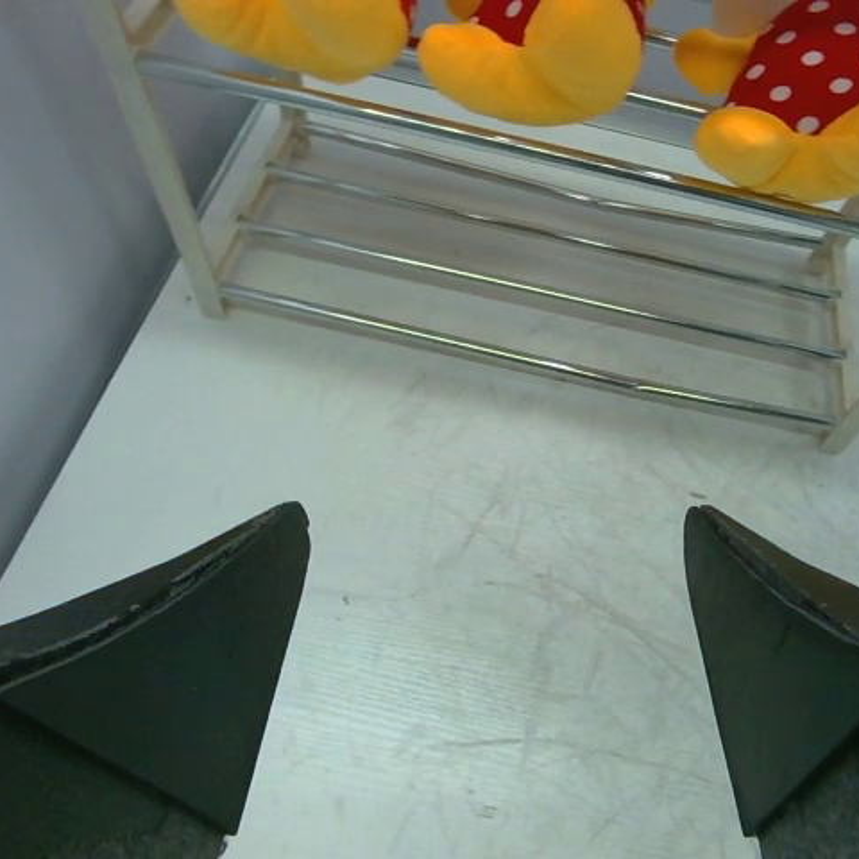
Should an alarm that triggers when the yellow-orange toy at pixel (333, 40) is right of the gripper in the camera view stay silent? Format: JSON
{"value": "yes"}

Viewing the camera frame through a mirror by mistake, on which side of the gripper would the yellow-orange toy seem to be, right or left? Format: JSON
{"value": "right"}

